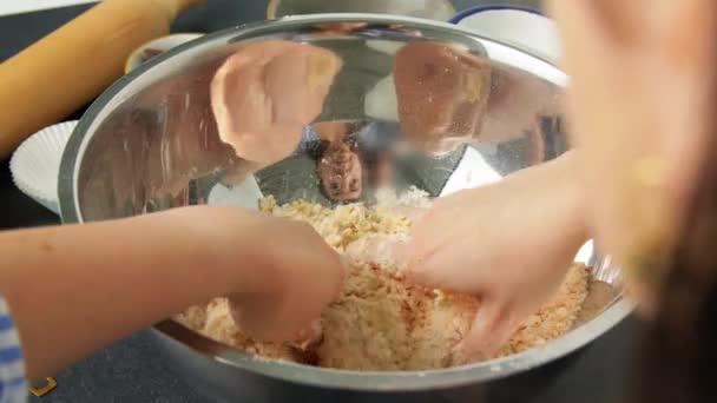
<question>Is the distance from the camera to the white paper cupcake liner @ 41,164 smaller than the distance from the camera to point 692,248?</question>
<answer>no</answer>
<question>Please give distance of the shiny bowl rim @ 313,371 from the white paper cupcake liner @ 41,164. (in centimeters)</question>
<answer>32.4 centimeters or so.</answer>
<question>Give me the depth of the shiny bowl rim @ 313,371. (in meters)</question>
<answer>Approximately 0.554 meters.</answer>
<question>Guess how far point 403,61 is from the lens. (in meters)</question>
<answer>Somewhere near 0.810 meters.</answer>
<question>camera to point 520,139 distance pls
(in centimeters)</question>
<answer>About 80.1 centimeters.</answer>
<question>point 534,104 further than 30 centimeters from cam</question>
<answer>yes</answer>
